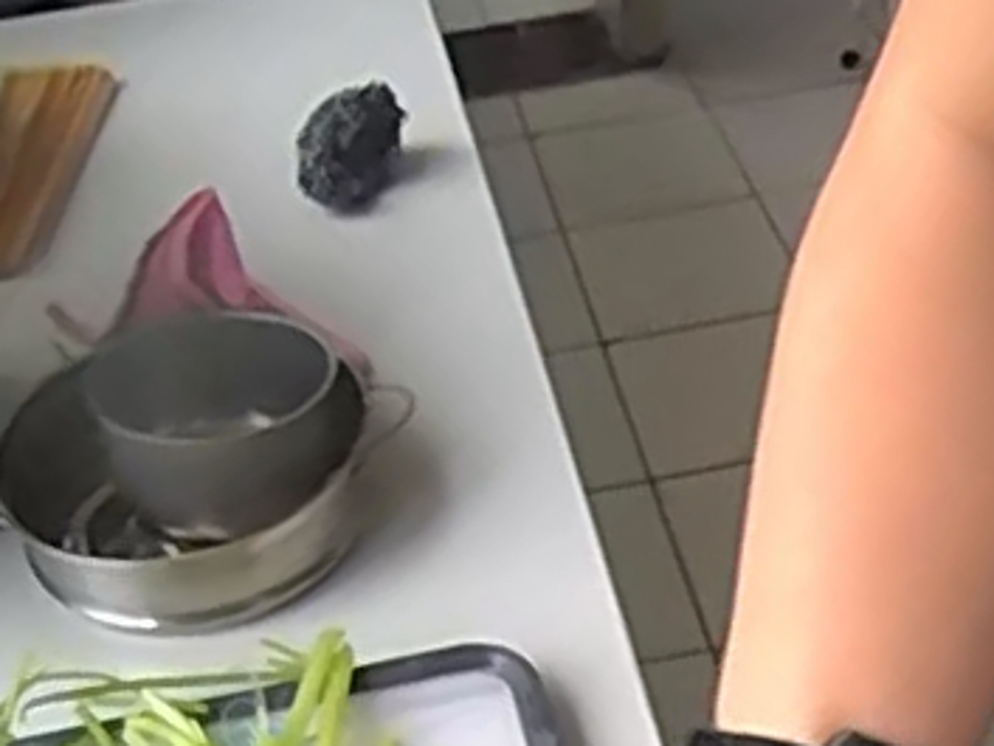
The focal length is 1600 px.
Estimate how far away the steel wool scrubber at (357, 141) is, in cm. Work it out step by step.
Edge pixels: (349, 86), (349, 217)
Actual span ≈ 7.6 cm
Apparent span = 217 - 86 = 131 px
Distance from the camera = focal length · actual span / apparent span = 1600 · 7.6 / 131 = 92.8 cm
